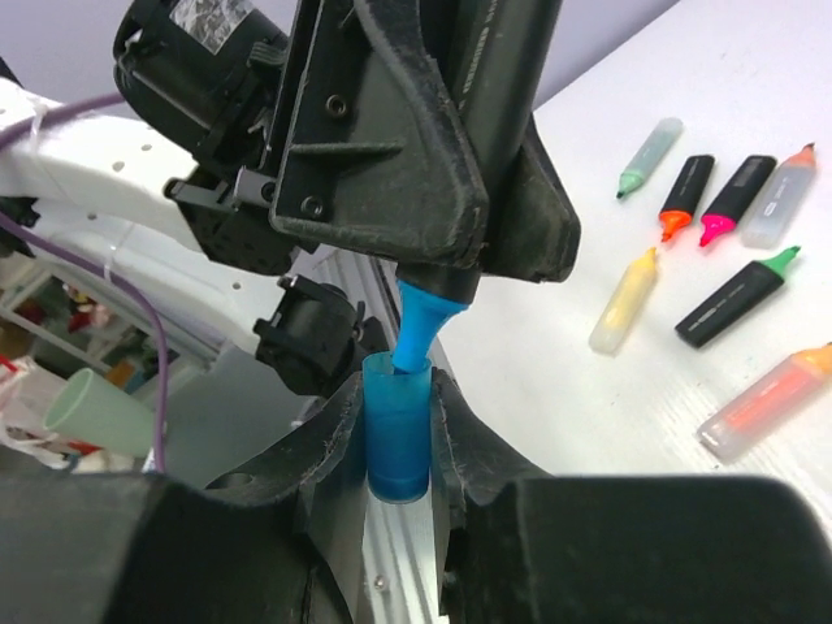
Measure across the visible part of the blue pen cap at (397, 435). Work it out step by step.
True size ≈ 3.0 cm
Edge pixels: (397, 373), (397, 502)
Apparent size = 502 - 373 = 129 px
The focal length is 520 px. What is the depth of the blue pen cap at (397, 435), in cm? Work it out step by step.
Depth = focal length × true size / apparent size = 520 × 3.0 / 129 = 12.1 cm
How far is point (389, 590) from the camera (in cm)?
39.0
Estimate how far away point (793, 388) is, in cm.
30.6
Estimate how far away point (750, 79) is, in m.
0.484
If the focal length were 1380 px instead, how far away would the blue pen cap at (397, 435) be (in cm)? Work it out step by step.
Depth = focal length × true size / apparent size = 1380 × 3.0 / 129 = 32.1 cm
